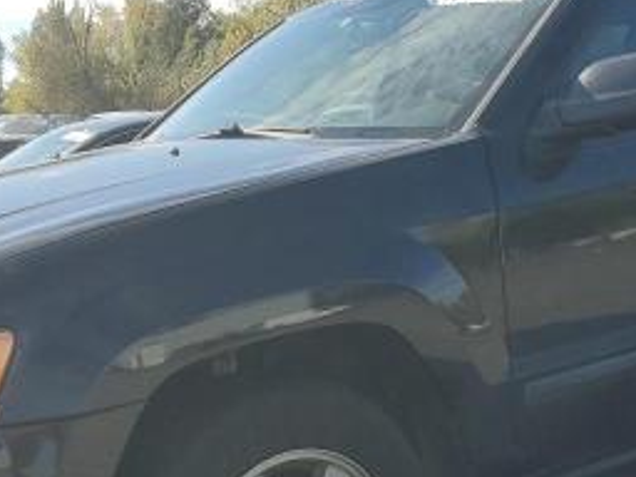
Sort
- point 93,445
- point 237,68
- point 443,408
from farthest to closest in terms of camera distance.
point 237,68
point 443,408
point 93,445

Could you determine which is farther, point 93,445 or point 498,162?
point 498,162

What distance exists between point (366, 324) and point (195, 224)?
472 millimetres

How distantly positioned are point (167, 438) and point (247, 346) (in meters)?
0.26

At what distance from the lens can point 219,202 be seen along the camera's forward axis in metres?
2.66

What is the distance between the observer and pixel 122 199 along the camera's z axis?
9.04 feet

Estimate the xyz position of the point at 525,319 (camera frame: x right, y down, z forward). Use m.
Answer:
(0.52, 0.20, 3.00)

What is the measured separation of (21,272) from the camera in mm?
2398

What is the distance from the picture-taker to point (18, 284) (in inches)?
93.6

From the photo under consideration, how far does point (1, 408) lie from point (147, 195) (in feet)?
2.20

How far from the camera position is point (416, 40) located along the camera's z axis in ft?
11.7

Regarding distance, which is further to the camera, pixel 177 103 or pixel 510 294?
pixel 177 103

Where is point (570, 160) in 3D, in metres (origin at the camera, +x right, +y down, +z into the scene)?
(0.65, -0.20, 3.11)

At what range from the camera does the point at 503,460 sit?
3.01m

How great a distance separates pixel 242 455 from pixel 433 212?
76cm

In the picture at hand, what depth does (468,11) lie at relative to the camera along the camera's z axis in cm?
354

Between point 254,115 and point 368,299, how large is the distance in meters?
1.26

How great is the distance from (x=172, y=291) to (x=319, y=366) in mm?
496

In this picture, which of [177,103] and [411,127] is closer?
[411,127]

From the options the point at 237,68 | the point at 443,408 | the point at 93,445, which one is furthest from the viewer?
the point at 237,68

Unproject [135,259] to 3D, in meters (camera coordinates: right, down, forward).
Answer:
(-0.37, 0.05, 2.48)

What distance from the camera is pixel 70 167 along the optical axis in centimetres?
348

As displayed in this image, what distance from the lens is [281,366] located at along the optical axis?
9.02 feet
